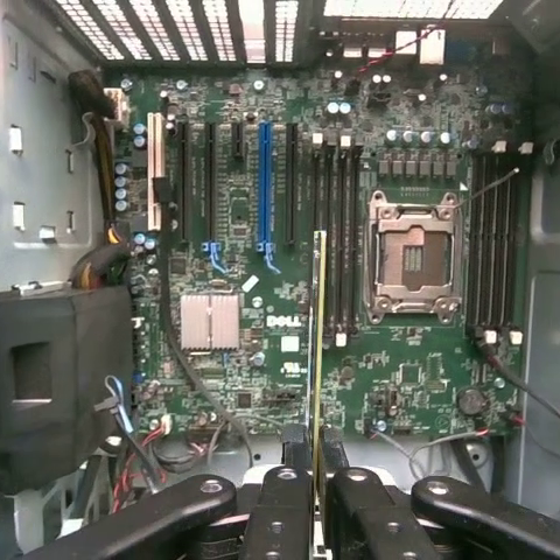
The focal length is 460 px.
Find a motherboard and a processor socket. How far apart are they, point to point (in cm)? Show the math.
Motherboard: at (373, 156), depth ≈ 35.5 cm
Processor socket: at (413, 259), depth ≈ 36.0 cm
Gap across the image ≈ 8.5 cm
Depth gap = 36.0 - 35.5 = 0.5 cm
Distance = sqrt(gap across the image^2 + depth gap^2) = sqrt(8.5^2 + 0.5^2) = 8.5 cm
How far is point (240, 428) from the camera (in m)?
0.348
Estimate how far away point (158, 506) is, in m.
0.092
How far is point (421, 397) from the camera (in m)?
0.371
